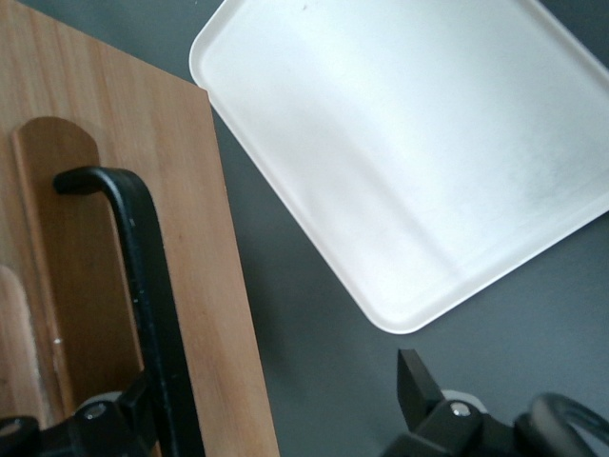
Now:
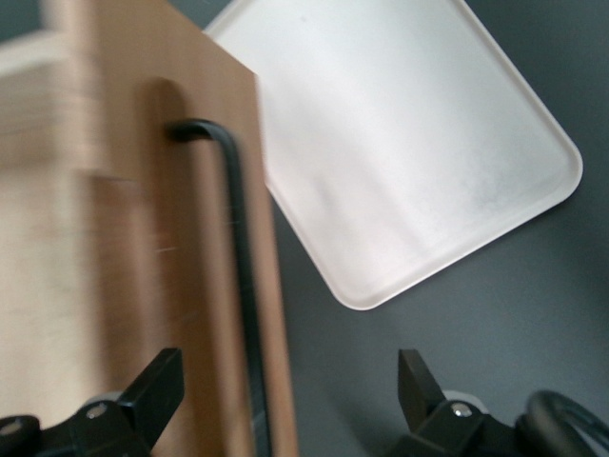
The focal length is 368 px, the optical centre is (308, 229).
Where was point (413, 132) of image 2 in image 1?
[445, 123]
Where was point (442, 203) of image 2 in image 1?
[488, 203]
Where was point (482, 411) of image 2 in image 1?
on the gripper
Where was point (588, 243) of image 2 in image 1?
out of view
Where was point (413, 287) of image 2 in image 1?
[461, 303]
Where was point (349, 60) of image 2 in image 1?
[362, 47]
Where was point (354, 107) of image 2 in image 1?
[373, 100]
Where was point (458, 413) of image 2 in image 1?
on the gripper
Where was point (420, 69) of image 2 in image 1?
[447, 47]
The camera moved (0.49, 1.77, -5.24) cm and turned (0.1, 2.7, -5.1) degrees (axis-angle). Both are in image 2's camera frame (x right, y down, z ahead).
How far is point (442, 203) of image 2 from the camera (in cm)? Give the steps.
Same point in image 1: (488, 203)
Lens distortion: small
Corrected for the turn = (488, 203) rotated by (-0.1, -2.7, 5.1) degrees = (469, 219)
Shift in x = 469 - 442 = 27 px
Pixels from centre = 469 - 308 = 161 px
Depth = (focal length * move right - pixels from centre * move ahead) / shift = (368 * 0.49 - 161 * (-5.24)) / 27 = (180.32 - (-843.64)) / 27 = 1023.96 / 27 = 37.9 cm
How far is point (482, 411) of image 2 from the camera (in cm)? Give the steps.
Same point in image 1: it moves with the camera, so can't triangulate
Depth by eye: about 9.5 cm
